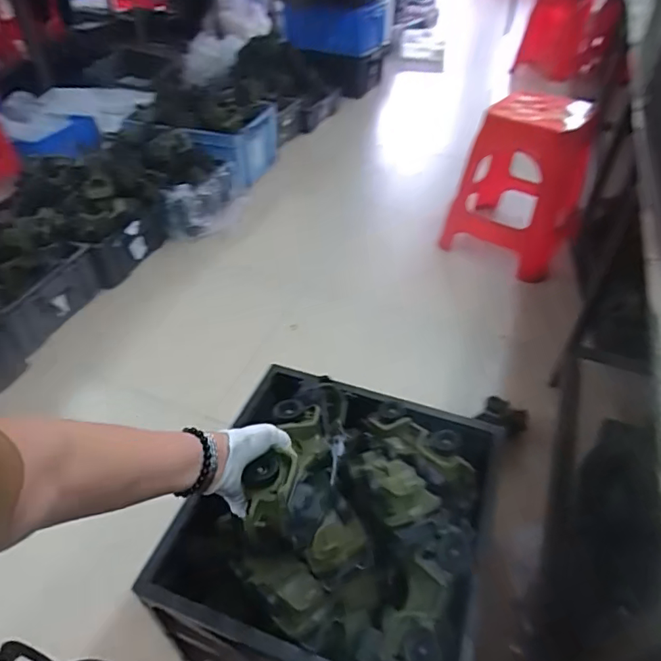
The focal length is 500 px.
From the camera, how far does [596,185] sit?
1.74 meters

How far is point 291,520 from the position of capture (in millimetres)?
545

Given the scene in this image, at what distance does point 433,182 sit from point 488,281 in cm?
90.9

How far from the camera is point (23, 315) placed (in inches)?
52.78

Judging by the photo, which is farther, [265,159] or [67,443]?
[265,159]

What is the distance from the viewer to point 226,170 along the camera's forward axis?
1.91 metres

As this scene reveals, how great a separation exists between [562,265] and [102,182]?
59.52 inches

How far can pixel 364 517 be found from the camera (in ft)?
2.21

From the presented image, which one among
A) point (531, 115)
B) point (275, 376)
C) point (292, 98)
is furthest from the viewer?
point (292, 98)

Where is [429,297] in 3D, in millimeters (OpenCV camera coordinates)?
(390, -128, 1958)

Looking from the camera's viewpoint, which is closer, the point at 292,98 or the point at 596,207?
the point at 596,207

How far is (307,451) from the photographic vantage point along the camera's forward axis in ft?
2.08

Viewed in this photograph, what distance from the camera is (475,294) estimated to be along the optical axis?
6.133 feet

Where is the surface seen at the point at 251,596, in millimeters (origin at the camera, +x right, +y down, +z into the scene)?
(-107, 362, 675)

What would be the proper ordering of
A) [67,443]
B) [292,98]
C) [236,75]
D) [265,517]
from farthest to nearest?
[292,98] > [236,75] > [265,517] > [67,443]

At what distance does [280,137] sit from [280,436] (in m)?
2.22

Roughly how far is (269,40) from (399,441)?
8.068 feet

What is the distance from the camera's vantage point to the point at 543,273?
1711 mm

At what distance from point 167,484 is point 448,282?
1.60 m

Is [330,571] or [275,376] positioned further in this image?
[275,376]

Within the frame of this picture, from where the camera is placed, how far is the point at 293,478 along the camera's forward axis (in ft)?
1.86

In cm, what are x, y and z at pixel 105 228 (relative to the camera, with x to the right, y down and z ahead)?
(-70.4, -31.7, 155.3)

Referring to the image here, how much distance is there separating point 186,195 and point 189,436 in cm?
138.3
